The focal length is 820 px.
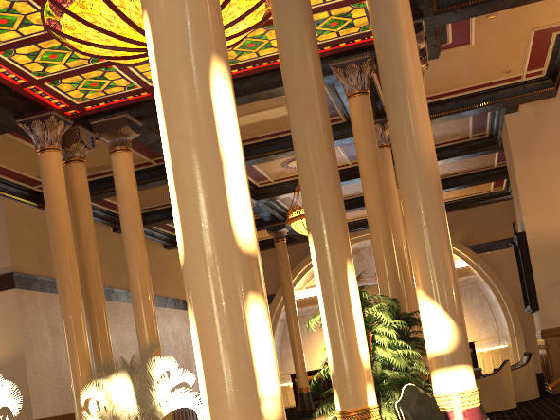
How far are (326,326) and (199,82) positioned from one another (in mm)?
3591

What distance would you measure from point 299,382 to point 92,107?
12572mm

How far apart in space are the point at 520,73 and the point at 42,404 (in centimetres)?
1142

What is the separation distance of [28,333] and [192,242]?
47.0 feet

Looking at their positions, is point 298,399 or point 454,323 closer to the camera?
point 454,323

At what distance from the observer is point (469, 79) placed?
15822mm

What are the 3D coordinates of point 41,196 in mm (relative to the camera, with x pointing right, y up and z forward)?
(-5211, 244, 18465)

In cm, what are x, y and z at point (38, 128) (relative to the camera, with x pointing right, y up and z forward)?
(-368, 120, 1301)

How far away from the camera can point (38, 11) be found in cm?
1059

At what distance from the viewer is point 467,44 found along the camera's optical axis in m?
14.0

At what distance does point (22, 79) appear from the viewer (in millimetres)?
12432

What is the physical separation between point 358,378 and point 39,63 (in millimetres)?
7520

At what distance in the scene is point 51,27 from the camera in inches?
421

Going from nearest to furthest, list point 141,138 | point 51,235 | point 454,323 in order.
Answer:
point 454,323 → point 51,235 → point 141,138

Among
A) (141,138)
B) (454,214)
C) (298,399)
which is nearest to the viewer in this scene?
(141,138)

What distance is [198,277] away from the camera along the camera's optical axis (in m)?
3.51

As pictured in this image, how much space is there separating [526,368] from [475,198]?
1247 cm

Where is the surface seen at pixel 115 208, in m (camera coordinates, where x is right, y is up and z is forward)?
(-4.10, 0.00, 20.96)

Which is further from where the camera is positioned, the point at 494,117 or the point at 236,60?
the point at 494,117

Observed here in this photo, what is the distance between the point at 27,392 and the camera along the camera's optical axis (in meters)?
16.3

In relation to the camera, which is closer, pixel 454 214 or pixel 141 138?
pixel 141 138

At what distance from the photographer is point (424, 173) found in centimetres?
681

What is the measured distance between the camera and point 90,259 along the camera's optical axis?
13.5m
